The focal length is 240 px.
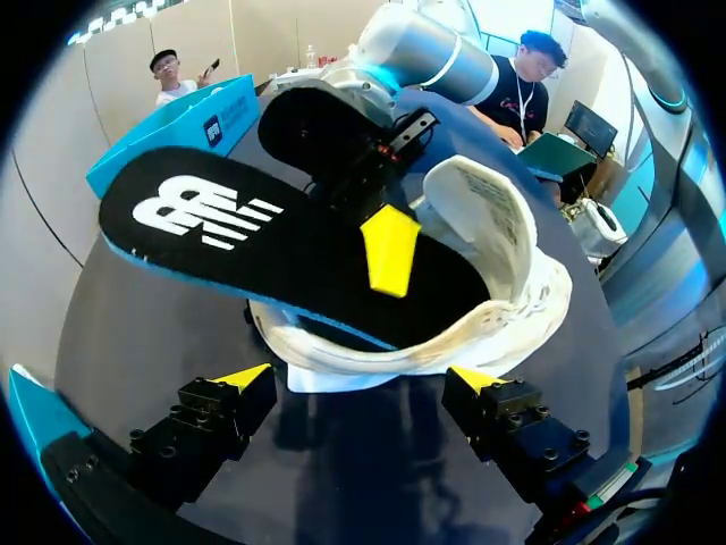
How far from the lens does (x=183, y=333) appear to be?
19.7 cm

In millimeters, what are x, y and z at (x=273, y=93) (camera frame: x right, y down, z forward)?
(-329, -697, 666)

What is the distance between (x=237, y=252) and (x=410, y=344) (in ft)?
0.282

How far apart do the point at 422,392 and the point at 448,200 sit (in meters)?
0.149

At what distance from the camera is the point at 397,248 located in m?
0.113

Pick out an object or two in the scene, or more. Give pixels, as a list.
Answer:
- shoe (498, 284)

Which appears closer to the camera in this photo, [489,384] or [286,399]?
[489,384]

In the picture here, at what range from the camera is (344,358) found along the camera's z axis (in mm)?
113

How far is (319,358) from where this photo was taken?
0.381ft

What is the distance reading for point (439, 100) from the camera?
0.622 meters

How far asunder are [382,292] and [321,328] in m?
0.037

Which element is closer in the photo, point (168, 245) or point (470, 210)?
point (168, 245)

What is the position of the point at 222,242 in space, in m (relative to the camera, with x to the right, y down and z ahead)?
(-0.048, -0.012, 0.073)

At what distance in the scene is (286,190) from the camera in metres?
0.100

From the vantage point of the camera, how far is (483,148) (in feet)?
1.380

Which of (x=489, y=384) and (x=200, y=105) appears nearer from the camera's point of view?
(x=489, y=384)

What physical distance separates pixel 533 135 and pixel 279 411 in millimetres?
1459

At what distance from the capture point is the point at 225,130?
35.2cm
